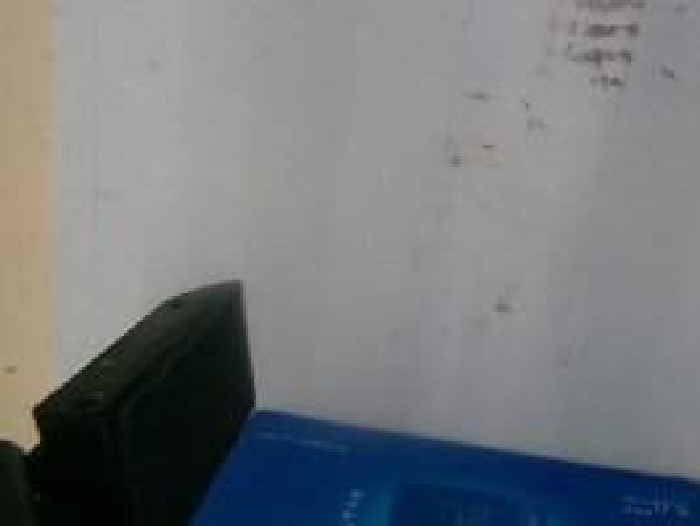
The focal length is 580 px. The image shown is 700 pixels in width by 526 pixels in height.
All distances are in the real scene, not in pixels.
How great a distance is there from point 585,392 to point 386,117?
17.0 cm

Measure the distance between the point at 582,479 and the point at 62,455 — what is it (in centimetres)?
26.8

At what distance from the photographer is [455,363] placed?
0.292 m

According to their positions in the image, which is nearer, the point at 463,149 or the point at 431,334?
the point at 463,149

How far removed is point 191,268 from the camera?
0.317 metres

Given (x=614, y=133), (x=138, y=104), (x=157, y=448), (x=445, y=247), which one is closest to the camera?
(x=157, y=448)

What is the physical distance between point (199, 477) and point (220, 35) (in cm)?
24.9

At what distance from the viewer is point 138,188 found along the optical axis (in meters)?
0.314

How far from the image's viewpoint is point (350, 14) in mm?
270

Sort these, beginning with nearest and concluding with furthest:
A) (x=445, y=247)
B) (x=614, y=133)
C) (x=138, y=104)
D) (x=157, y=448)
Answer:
1. (x=157, y=448)
2. (x=614, y=133)
3. (x=445, y=247)
4. (x=138, y=104)

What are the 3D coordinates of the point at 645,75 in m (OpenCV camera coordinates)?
(0.133, -0.085, 0.243)

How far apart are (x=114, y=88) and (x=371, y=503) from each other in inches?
9.25

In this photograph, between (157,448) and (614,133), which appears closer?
(157,448)

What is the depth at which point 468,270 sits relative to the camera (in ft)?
0.920

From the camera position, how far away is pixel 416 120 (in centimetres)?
27.2

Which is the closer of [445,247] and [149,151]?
[445,247]

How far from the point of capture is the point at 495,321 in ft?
0.927

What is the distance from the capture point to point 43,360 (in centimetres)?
37.3

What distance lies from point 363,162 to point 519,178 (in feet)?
0.248

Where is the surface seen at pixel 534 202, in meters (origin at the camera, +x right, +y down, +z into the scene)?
(0.089, -0.029, 0.266)

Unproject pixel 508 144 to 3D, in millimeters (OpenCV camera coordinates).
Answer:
(75, -56, 264)

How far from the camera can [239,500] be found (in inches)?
9.67

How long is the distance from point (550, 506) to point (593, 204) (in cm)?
14.1
